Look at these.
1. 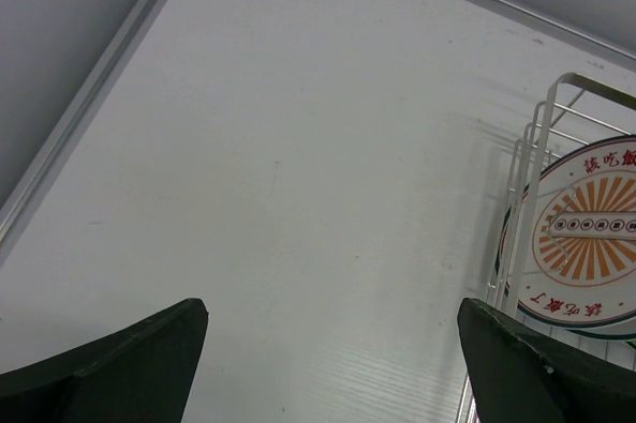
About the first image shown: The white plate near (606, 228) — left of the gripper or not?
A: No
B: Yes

A

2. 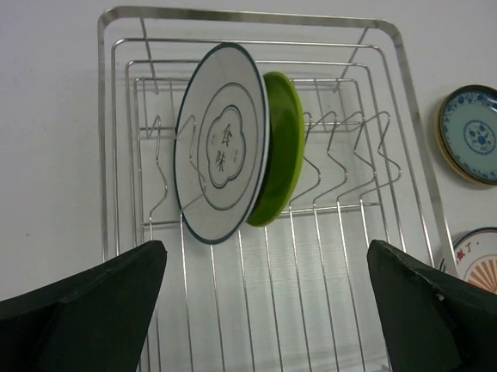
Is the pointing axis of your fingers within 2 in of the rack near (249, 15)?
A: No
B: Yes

B

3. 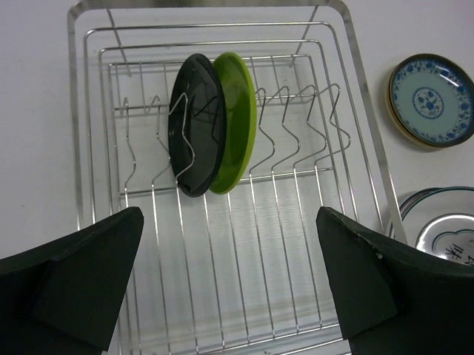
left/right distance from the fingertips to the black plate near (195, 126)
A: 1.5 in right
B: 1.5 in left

B

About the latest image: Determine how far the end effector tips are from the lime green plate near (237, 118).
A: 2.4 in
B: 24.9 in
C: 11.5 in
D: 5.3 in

D

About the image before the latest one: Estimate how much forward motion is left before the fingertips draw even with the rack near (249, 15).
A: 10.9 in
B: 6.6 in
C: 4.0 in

A

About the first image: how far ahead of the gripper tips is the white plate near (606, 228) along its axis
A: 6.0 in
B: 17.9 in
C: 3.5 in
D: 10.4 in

A

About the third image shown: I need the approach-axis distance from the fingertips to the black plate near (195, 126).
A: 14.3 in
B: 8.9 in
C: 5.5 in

C

